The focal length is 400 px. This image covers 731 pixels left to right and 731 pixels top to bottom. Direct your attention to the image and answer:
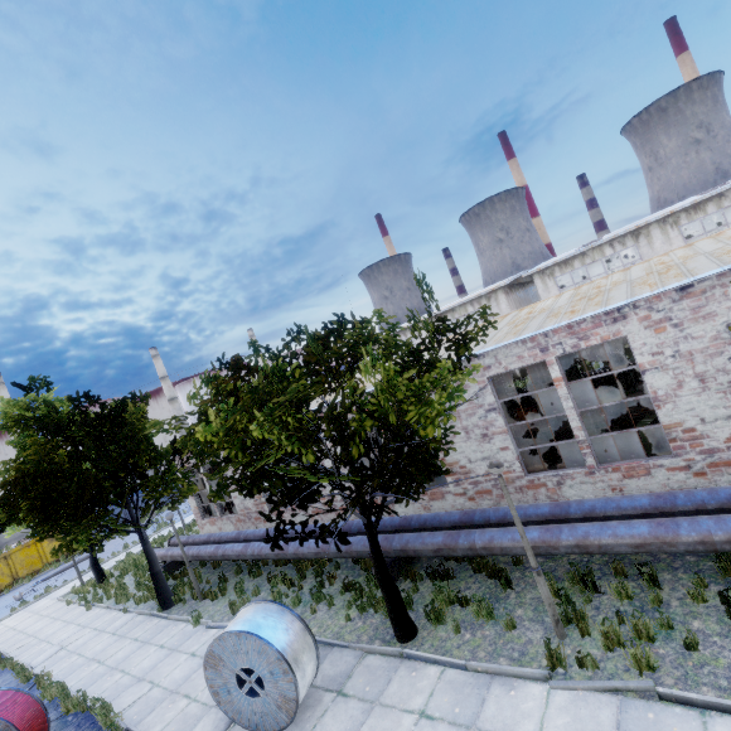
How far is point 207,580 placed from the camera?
16.5 metres

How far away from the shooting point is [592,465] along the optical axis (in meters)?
10.5

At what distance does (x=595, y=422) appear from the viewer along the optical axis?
11323mm

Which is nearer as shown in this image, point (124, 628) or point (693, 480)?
point (693, 480)

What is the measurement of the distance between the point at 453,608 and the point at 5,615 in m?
28.6

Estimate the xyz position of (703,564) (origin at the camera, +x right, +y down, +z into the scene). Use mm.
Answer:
(6460, 3788, 7499)

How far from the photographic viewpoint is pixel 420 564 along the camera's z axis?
11.6 m

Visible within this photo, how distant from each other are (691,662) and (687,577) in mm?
1942

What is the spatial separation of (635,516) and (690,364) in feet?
12.0

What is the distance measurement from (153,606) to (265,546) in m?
6.29

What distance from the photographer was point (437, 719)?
6684 millimetres

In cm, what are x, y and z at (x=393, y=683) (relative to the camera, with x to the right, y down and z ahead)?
(56, 608, 778)

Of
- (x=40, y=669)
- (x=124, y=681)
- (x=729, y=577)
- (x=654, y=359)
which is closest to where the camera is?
(x=729, y=577)

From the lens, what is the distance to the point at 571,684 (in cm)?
617

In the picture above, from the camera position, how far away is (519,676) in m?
6.77

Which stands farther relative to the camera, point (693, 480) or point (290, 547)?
point (290, 547)

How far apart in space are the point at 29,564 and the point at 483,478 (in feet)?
125

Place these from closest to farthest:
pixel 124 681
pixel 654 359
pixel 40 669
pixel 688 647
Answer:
pixel 688 647 → pixel 654 359 → pixel 124 681 → pixel 40 669

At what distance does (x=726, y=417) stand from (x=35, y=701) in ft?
55.5

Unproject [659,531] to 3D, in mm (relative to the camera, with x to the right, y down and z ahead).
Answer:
(5251, 2956, 7029)

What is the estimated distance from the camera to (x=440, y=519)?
1099 centimetres

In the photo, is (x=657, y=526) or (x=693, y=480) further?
(x=693, y=480)

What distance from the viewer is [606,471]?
34.0 feet
